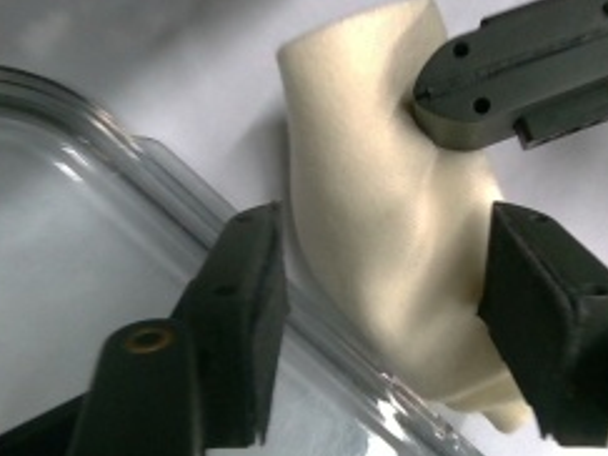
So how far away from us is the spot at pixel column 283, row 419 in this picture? 11.8 centimetres.
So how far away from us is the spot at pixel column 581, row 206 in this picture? 18.4 centimetres.
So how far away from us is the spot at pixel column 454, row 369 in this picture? 9.9 centimetres.
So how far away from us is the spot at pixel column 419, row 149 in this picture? 9.5 centimetres.
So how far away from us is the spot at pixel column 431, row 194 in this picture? 9.6 centimetres.
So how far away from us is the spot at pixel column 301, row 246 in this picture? 11.4 centimetres.
